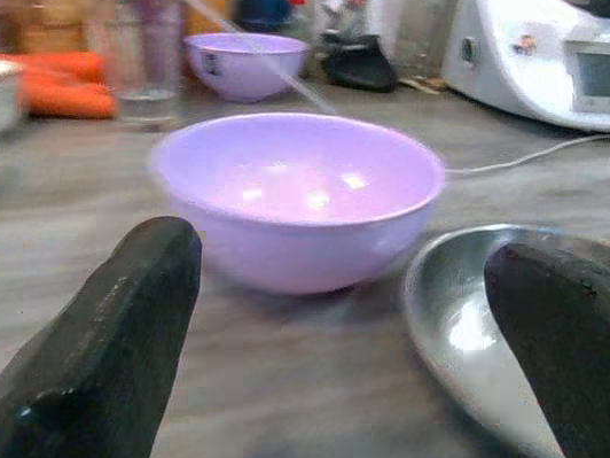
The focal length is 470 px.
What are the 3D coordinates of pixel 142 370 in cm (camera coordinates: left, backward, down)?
(2.4, -7.1, 2.1)

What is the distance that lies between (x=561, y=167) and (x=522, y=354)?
388 mm

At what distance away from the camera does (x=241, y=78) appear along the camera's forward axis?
0.495 metres

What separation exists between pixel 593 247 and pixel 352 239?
0.140m

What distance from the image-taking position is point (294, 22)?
609 millimetres

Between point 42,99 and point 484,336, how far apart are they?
421 mm

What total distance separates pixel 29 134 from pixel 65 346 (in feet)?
1.326

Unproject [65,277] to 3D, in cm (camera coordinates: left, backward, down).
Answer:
(11.7, -23.2, 2.4)

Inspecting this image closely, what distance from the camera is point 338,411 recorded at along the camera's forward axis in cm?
17.2

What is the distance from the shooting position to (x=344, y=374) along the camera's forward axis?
18.7cm

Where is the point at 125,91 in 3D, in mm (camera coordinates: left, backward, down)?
(156, -407, -120)

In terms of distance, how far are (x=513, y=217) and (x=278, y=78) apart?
0.994ft

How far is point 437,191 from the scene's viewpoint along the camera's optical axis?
0.200 metres

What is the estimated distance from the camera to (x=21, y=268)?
23.6cm

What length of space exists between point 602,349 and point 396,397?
0.121 metres

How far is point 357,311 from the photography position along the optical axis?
8.65 inches

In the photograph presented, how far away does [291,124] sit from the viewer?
279mm

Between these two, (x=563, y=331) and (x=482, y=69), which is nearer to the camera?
(x=563, y=331)

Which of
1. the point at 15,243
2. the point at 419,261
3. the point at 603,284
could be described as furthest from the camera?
the point at 15,243

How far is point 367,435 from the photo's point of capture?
0.164 m

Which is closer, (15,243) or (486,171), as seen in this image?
(15,243)

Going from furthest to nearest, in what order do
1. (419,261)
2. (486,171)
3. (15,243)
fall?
(486,171)
(15,243)
(419,261)

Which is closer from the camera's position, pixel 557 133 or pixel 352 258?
pixel 352 258
